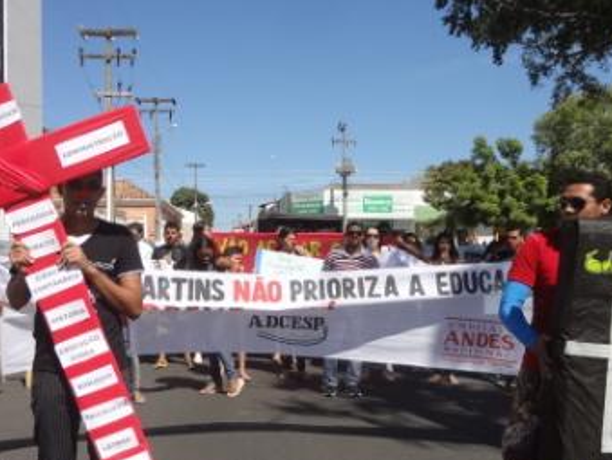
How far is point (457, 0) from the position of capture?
457 inches

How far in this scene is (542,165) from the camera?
4887cm

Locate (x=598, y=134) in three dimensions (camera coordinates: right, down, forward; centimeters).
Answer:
(1479, -480, 4393)

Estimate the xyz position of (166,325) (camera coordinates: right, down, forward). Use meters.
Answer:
(-1.26, 0.87, 7.76)

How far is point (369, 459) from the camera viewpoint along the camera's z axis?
6.41 meters

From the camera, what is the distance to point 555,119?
46.2 m

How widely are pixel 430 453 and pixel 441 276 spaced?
1654mm

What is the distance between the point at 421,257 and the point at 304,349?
15.6ft

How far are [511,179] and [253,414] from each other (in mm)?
43128

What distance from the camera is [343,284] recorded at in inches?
299

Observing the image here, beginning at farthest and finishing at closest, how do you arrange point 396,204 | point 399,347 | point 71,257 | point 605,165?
point 396,204, point 605,165, point 399,347, point 71,257

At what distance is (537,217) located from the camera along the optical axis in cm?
4905

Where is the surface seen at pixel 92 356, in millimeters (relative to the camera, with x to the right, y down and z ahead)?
(-945, 562, 3790)

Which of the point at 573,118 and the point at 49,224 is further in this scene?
the point at 573,118

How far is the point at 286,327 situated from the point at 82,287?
4.19m

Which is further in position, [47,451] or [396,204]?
[396,204]

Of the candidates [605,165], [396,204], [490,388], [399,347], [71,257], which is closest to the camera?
[71,257]

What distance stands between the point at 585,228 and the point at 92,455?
2.32 metres

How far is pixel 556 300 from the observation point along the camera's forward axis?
3.52 meters

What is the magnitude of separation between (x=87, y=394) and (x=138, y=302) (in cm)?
47

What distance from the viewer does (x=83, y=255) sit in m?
3.81

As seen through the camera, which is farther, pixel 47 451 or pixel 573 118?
pixel 573 118

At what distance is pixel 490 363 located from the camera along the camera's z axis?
7.38 m
